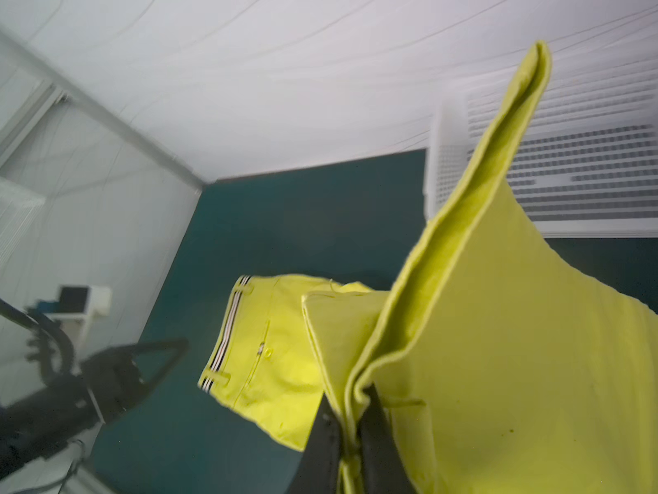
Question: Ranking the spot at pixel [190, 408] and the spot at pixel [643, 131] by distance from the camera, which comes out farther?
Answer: spot at pixel [190, 408]

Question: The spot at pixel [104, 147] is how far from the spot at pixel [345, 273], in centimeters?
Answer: 71.4

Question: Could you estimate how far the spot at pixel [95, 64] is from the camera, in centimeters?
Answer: 64.6

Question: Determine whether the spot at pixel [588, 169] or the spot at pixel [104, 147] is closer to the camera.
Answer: spot at pixel [588, 169]

